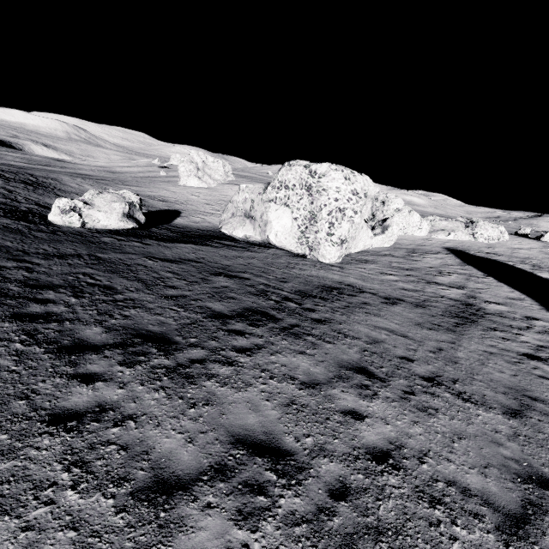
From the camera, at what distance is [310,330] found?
9953mm

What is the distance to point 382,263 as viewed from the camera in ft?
79.6

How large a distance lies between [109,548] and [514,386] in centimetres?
1161

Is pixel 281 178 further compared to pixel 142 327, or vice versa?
pixel 281 178

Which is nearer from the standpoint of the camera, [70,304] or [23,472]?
[23,472]

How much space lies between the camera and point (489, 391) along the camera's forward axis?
855 cm

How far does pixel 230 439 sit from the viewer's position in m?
5.02

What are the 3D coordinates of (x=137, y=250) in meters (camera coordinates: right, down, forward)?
(-7.82, -1.40, 15.68)

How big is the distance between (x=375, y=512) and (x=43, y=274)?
39.3ft

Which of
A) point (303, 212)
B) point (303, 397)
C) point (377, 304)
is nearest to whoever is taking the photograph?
point (303, 397)

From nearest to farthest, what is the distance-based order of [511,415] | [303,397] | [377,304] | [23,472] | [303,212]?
[23,472]
[303,397]
[511,415]
[377,304]
[303,212]

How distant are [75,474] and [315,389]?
485 centimetres

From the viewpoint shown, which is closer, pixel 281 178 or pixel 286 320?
pixel 286 320

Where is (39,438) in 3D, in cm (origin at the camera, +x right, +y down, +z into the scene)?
(-369, 258, 430)

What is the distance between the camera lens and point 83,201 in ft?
62.2

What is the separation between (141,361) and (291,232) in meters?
16.1

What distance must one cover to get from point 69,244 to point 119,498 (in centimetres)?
1401

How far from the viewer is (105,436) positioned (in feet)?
15.0

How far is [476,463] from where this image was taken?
5742 mm

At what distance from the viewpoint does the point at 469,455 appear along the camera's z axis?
232 inches

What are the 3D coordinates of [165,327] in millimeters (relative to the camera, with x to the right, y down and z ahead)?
(-3256, 1571, 8172)

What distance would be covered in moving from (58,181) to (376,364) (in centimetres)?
4881

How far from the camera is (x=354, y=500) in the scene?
4449 mm
